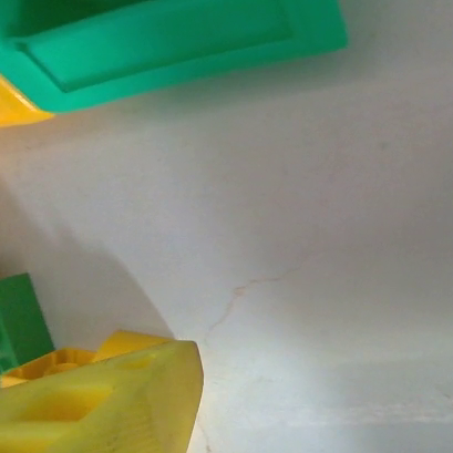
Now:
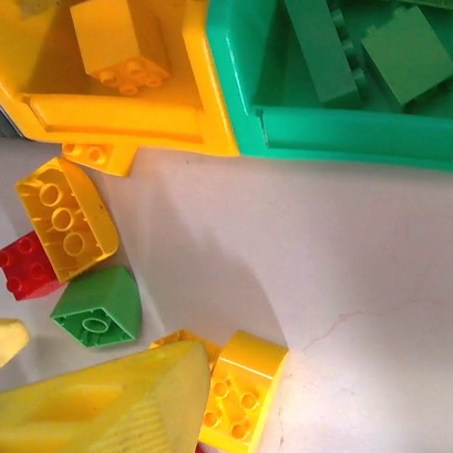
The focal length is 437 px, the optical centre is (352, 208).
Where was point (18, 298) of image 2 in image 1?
out of view
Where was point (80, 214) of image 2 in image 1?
out of view
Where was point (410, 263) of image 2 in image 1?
[301, 203]
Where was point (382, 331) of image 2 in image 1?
[288, 298]
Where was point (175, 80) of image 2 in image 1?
out of view
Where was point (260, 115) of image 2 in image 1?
[24, 49]
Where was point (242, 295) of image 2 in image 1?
[121, 289]
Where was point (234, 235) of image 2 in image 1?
[96, 220]
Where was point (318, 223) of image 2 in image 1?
[183, 181]
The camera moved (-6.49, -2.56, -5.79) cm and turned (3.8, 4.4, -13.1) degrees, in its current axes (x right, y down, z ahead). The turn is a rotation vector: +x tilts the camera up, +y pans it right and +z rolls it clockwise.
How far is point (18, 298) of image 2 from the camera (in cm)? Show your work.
In image 1: out of view, so can't triangulate
Estimated depth ≈ 24.2 cm
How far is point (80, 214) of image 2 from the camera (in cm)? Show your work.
In image 1: out of view, so can't triangulate
Estimated depth ≈ 24.1 cm
